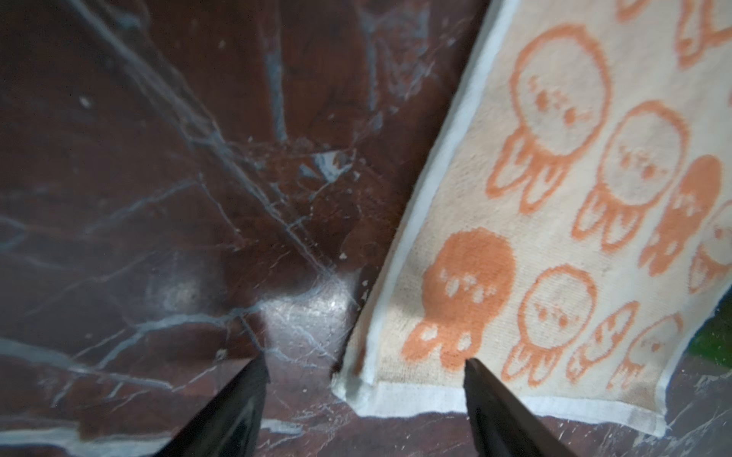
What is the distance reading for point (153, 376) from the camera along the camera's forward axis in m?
0.094

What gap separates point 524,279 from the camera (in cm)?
12.6

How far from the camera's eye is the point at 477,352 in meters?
0.135

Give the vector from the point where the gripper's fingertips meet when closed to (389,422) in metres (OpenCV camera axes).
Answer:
(0.014, 0.047, 0.044)

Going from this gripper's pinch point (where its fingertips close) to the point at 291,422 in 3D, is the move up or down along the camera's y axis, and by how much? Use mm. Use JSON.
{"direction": "down", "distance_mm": 33}

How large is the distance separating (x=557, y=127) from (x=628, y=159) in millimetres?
49

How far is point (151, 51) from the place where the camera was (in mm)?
67

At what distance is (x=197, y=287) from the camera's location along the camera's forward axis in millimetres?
89

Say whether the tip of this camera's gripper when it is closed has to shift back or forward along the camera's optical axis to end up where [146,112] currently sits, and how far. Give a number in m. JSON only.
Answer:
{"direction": "back", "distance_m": 0.023}

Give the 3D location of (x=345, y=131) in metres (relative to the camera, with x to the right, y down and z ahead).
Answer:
(-0.007, -0.030, 0.087)

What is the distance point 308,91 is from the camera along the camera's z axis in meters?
0.080

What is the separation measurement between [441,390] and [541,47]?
150mm

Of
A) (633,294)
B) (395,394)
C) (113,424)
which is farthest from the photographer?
(633,294)

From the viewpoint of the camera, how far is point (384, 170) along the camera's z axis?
0.311ft

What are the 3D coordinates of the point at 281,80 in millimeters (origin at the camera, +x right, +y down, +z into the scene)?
(-25, -42, 77)

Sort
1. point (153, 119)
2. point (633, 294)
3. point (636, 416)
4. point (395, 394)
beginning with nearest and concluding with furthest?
point (153, 119)
point (395, 394)
point (633, 294)
point (636, 416)

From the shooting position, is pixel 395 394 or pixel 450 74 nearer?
pixel 450 74

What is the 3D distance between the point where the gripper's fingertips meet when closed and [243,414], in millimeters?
40

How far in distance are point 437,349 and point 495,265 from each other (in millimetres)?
47

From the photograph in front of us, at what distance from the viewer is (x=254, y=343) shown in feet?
0.331

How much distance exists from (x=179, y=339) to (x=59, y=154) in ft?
0.205

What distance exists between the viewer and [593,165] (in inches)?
4.49

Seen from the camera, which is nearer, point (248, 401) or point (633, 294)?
point (248, 401)

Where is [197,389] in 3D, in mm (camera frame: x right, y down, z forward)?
(-65, 59, 100)

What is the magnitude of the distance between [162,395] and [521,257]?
0.520ft
